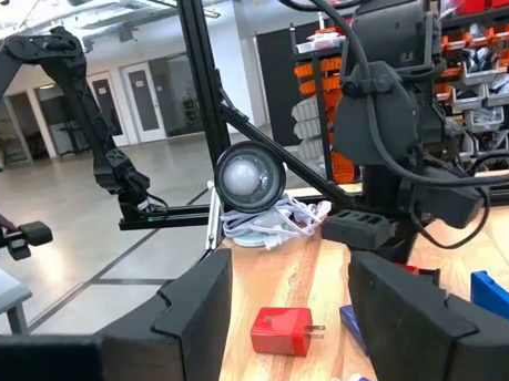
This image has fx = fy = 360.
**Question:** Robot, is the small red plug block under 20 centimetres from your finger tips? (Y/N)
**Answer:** N.

